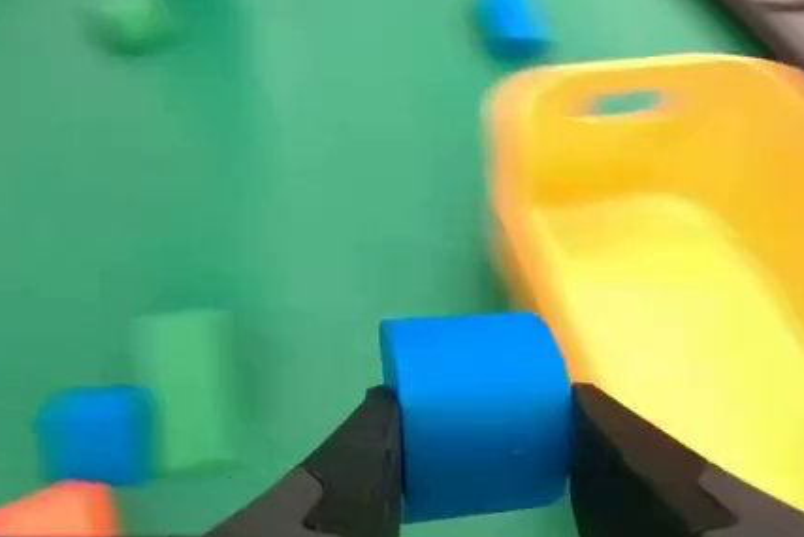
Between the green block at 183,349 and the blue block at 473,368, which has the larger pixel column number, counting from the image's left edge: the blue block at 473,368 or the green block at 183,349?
the blue block

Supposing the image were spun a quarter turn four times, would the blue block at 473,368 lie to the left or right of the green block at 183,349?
right

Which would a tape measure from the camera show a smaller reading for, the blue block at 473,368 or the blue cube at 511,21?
the blue block

